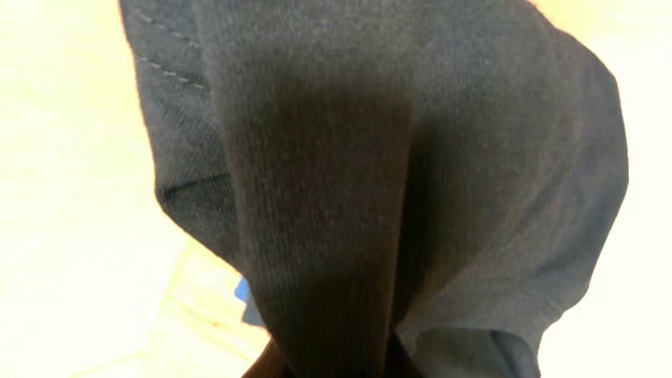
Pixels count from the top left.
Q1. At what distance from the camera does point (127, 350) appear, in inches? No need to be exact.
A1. ~16 inches

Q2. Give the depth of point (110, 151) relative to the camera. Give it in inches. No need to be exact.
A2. ~11 inches

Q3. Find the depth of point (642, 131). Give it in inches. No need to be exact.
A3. ~10 inches

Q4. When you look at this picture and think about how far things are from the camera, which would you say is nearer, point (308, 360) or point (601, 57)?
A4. point (308, 360)

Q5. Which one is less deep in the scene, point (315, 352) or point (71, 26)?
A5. point (315, 352)

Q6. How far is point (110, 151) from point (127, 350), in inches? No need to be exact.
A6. ~11 inches

